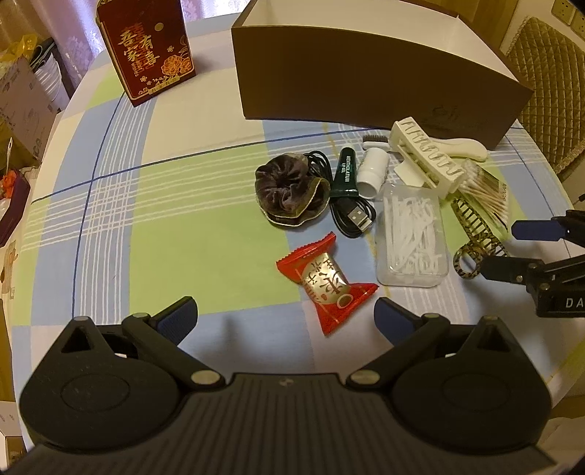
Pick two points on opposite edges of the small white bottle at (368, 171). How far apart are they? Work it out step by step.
Actual size ~ 2.7 cm
Endpoints: (358, 167), (385, 178)
Apparent size = sqrt((385 - 358)**2 + (178 - 167)**2) = 29 px
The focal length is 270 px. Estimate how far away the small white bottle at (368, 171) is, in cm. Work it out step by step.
Depth = focal length * actual size / apparent size = 270 * 2.7 / 29 = 25.1 cm
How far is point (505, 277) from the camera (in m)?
0.14
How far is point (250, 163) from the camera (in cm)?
27.1
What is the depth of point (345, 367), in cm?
18.5
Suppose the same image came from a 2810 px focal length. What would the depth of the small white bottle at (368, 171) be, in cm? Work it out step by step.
Depth = focal length * actual size / apparent size = 2810 * 2.7 / 29 = 261.6 cm
